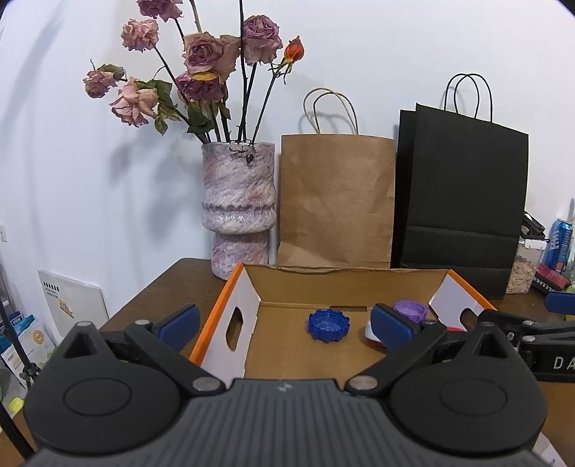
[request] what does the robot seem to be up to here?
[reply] it looks like it's picking items out of an open box or putting them into it.
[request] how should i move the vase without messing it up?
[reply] hold it steady and upright by its body, and keep clear of the tall flower stems.
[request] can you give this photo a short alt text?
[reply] a dark gripper reaches toward an open box on a wooden table, with paper bags and a vase of flowers behind it.
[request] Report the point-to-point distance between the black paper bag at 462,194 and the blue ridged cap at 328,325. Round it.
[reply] 12 inches.
